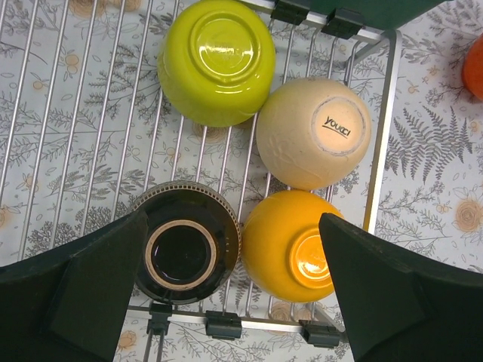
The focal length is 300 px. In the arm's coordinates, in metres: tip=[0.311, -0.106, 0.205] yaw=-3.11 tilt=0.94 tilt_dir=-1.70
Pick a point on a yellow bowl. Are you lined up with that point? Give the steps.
Yellow bowl: pixel (216, 56)
Where the gripper would land if it went straight down: (209, 211)
Offset right in the image ≈ 0.003 m
Offset up in the image ≈ 0.124 m
Image right, in the arm's axes = (cos(yaw), sin(yaw)) = (cos(-3.11), sin(-3.11)) = (-1.000, -0.032)
Image up, in the arm's axes = (-sin(yaw), cos(yaw)) = (0.032, -1.000)
Move = offset right × image right + offset up × image up = 0.003 × (-1.000, -0.032) + 0.124 × (0.032, -1.000) = (0.001, -0.124) m
Target = tip + move = (0.311, -0.106) + (0.001, -0.124) = (0.312, -0.230) m
Distance to move = √(0.001² + (-0.124)²) = 0.124 m
Lined up (within 0.02 m)? 0.124 ≥ 0.02, so no
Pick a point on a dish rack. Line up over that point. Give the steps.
Dish rack: pixel (371, 41)
Where the gripper would land if it went straight down: (209, 211)
Offset right in the image ≈ 0.161 m
Offset up in the image ≈ 0.169 m
Image right, in the arm's axes = (cos(yaw), sin(yaw)) = (cos(-3.11), sin(-3.11)) = (-1.000, -0.032)
Image up, in the arm's axes = (-sin(yaw), cos(yaw)) = (0.032, -1.000)
Move = offset right × image right + offset up × image up = 0.161 × (-1.000, -0.032) + 0.169 × (0.032, -1.000) = (-0.156, -0.174) m
Target = tip + move = (0.311, -0.106) + (-0.156, -0.174) = (0.155, -0.280) m
Distance to move = √((-0.156)² + (-0.174)²) = 0.234 m
Lined up before the move (within 0.02 m)? 0.234 ≥ 0.02, so no
